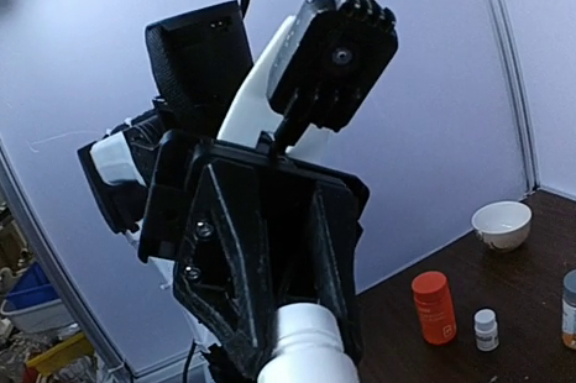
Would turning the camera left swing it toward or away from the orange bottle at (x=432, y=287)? away from
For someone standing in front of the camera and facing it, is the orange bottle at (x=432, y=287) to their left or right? left
